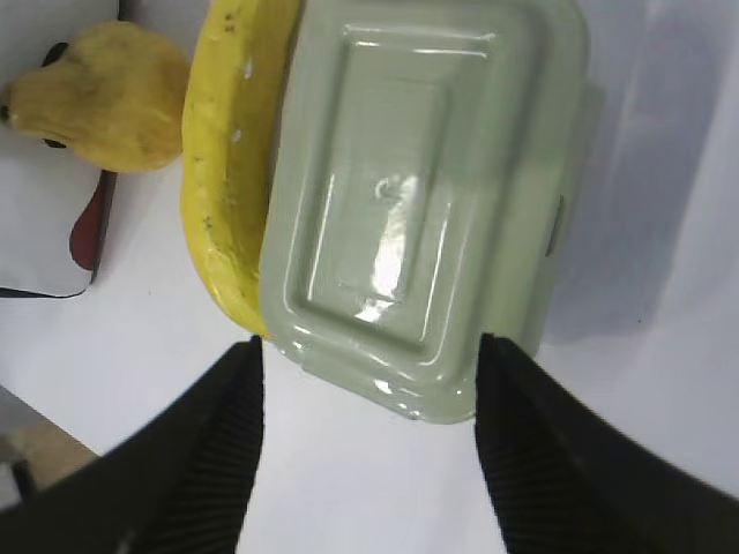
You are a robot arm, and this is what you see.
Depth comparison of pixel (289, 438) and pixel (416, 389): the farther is pixel (289, 438).
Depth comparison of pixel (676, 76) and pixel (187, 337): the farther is pixel (187, 337).
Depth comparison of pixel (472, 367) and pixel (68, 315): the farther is pixel (68, 315).
